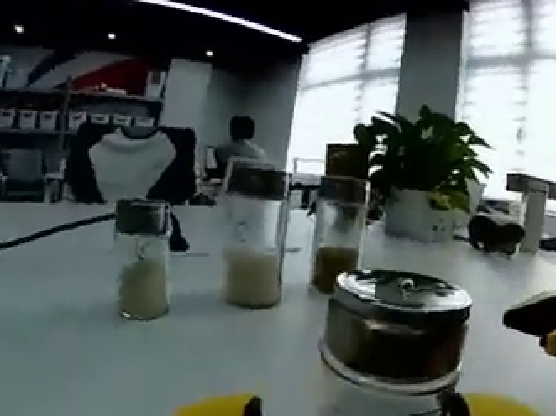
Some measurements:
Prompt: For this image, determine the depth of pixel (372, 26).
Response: Approximately 338 cm.

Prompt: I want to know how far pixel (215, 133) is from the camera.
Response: Approximately 530 cm.

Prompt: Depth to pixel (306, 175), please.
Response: Approximately 410 cm.

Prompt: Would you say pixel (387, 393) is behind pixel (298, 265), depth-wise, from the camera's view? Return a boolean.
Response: False

